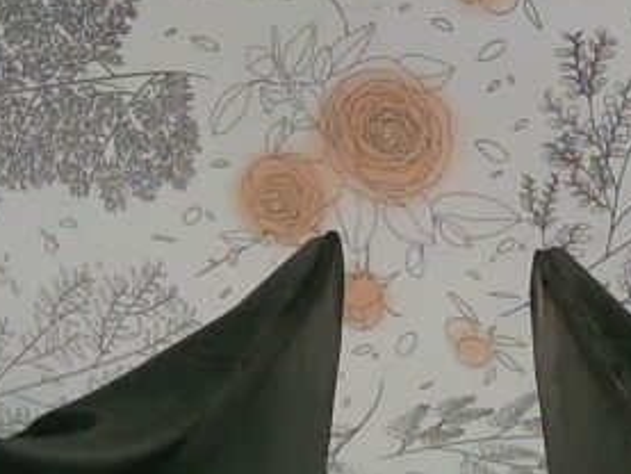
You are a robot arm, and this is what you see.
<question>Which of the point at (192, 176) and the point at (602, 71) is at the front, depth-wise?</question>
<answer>point at (602, 71)</answer>
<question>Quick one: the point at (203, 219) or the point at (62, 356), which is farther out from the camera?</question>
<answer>point at (62, 356)</answer>
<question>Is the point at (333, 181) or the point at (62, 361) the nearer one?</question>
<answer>point at (333, 181)</answer>
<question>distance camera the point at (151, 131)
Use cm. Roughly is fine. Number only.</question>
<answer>28</answer>
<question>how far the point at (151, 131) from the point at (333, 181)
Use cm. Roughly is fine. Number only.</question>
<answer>6</answer>
